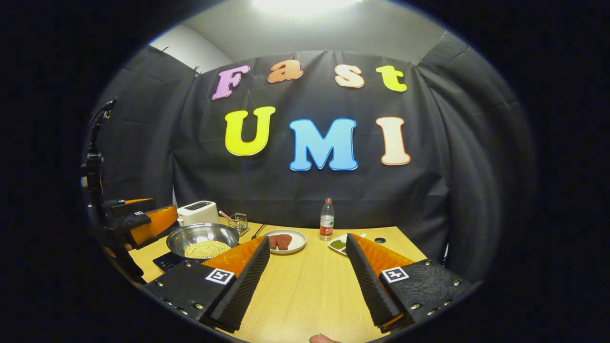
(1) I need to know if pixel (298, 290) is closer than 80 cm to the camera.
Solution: Yep
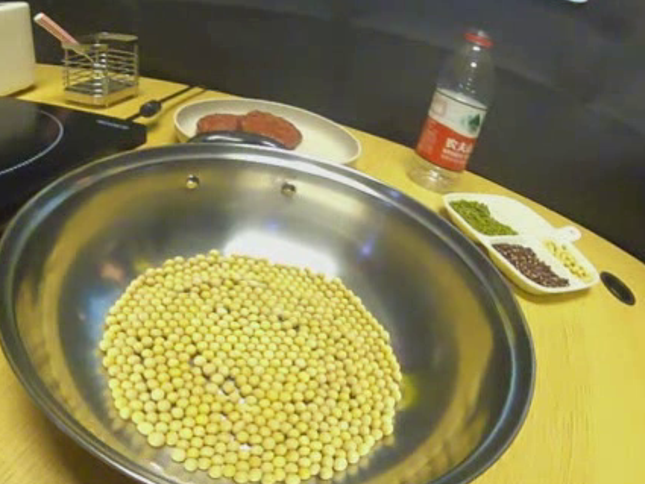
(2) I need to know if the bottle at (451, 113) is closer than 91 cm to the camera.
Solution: Yep
